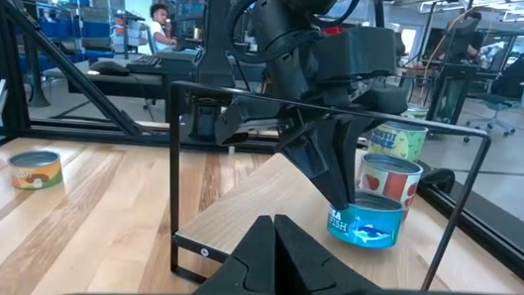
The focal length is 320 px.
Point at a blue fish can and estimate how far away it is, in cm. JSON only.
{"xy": [366, 221], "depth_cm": 28.6}
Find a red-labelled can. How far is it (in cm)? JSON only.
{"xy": [387, 179], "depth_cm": 33.2}
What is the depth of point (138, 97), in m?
1.045
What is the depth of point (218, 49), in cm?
54.8
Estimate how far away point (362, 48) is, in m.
0.227
